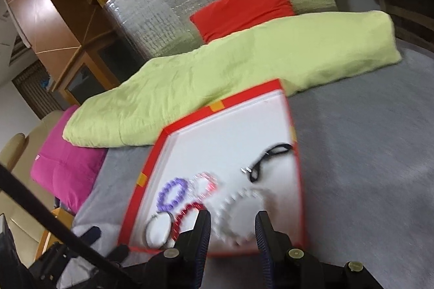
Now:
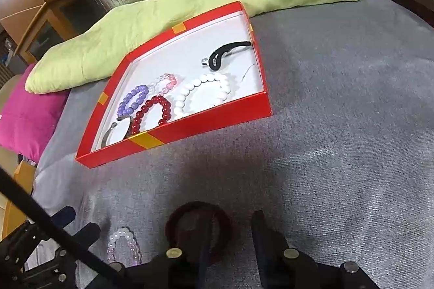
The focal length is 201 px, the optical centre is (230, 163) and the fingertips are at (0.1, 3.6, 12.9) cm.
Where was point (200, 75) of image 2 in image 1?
[240, 188]
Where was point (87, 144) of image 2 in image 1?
[128, 229]
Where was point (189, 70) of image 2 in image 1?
[228, 171]
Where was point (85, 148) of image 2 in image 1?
[126, 233]
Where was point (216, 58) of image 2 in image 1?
[256, 169]
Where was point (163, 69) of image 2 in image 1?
[202, 162]
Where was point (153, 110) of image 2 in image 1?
[193, 215]
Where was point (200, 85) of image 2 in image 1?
[240, 200]
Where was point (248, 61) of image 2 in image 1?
[289, 175]
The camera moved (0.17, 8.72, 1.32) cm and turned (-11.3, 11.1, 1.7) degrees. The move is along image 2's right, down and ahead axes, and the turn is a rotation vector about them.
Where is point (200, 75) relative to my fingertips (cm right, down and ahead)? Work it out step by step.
In image 1: (240, 188)
Lens distortion: too large to triangulate
Depth by eye ≈ 23.3 cm
Right of the camera ≈ -3.7 cm
Down from the camera ≈ -11.1 cm
From the fingertips = (right, down, depth) - fingertips = (-3.7, -11.1, 23.3) - (0.1, 3.6, 12.9) = (-3.8, -14.7, 10.4) cm
Would the fingertips close on that exact spot? no
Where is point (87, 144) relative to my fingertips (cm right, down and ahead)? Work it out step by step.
In image 1: (128, 229)
Lens distortion: too large to triangulate
Depth by eye ≈ 24.8 cm
Right of the camera ≈ -21.6 cm
Down from the camera ≈ -2.8 cm
From the fingertips = (right, down, depth) - fingertips = (-21.6, -2.8, 24.8) - (0.1, 3.6, 12.9) = (-21.7, -6.4, 11.9) cm
Would the fingertips close on that exact spot? no
